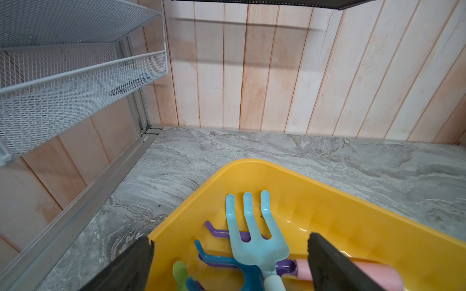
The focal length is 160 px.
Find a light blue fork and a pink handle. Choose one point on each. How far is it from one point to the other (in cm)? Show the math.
Light blue fork: pixel (261, 253), depth ≈ 17.9 cm
Pink handle: pixel (384, 274), depth ≈ 16.2 cm
Offset in the image plane ≈ 12.0 cm
Depth offset = 17.9 − 16.2 = 1.7 cm
Straight-line distance = √(offset in the image plane² + depth offset²) = √(12.0² + 1.7²) = 12.1 cm
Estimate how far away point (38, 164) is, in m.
0.253
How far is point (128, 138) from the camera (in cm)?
41.0
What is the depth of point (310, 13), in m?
0.345
